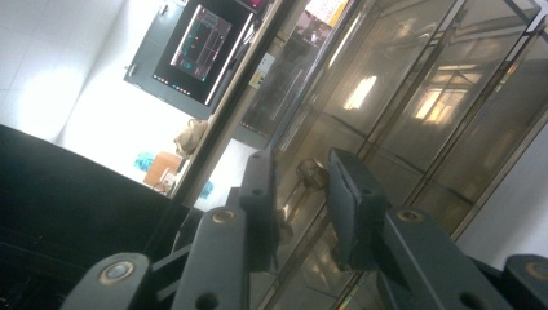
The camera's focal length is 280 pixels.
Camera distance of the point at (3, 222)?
About 987 millimeters from the camera.
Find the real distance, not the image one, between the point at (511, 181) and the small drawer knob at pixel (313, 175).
Close to 97 millimeters.
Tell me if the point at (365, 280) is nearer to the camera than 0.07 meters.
no
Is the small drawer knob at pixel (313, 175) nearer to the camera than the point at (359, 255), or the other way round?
The point at (359, 255) is nearer the lens.
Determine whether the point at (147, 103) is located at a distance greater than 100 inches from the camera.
yes
